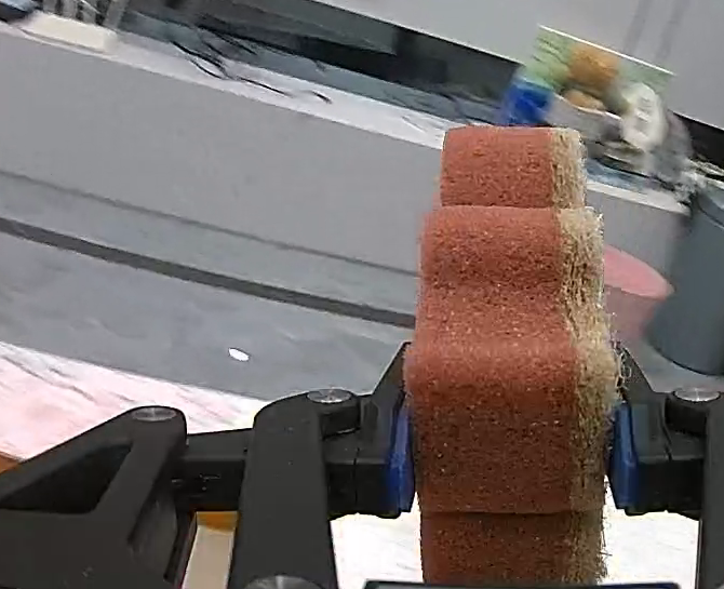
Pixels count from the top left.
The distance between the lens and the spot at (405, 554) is 0.47 metres.
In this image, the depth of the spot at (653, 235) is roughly 1.76 metres.
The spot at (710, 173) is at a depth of 1.87 metres.
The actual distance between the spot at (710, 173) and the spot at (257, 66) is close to 1.13 metres.
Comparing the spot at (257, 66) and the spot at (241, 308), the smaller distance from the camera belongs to the spot at (241, 308).
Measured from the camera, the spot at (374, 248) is 1.73 metres away.
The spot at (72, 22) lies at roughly 1.58 metres from the camera.
